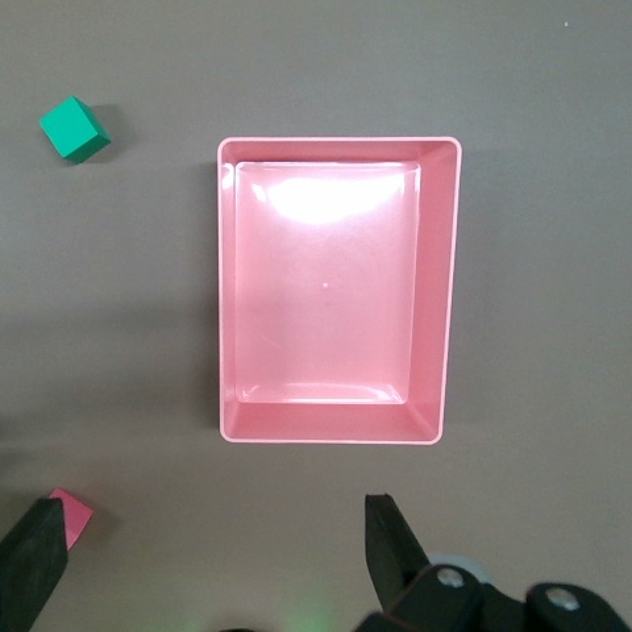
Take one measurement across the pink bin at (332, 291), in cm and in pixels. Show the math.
Real span ≈ 32.8 cm
Edges: (339, 138), (339, 443)
Span in pixels = 443 − 138 = 305 px
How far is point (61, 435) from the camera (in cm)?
68.6
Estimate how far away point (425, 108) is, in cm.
58.6
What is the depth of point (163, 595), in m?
0.727
